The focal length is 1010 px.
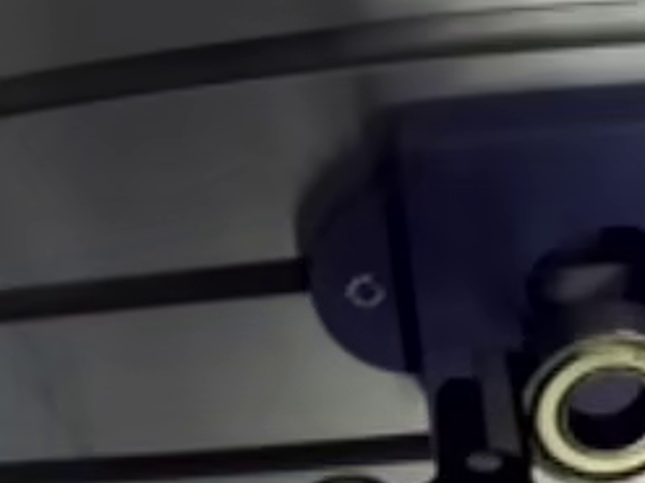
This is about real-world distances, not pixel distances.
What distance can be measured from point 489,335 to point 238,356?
6.4 cm

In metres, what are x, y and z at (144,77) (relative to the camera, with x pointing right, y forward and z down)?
(-0.038, 0.210, -0.035)

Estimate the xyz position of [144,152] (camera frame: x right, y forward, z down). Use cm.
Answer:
(-3.8, 21.1, -1.9)

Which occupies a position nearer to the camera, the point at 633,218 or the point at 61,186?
the point at 633,218

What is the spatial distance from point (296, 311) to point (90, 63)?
7.2 centimetres

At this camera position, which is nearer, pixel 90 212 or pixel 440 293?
pixel 440 293

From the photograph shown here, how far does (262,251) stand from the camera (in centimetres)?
22.0

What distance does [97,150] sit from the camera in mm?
212

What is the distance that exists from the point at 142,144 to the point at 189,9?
3.1cm

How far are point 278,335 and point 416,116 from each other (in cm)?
6.5

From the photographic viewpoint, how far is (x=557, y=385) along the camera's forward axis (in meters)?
0.17

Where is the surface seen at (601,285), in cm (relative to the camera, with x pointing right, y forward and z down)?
(5.3, 18.6, 0.8)

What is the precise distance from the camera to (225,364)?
0.23 meters

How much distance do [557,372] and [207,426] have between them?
0.340 ft

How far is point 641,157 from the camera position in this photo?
17.9 cm

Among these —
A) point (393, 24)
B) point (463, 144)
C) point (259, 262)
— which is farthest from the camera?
point (259, 262)

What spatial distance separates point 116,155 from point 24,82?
0.03m

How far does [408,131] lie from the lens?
0.618 ft

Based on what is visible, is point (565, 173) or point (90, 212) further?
point (90, 212)

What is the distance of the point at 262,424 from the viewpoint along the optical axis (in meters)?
0.24

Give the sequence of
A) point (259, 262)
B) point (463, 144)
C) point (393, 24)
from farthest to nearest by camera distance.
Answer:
1. point (259, 262)
2. point (393, 24)
3. point (463, 144)

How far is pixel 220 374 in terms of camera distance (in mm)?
235

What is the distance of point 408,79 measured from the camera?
0.659ft
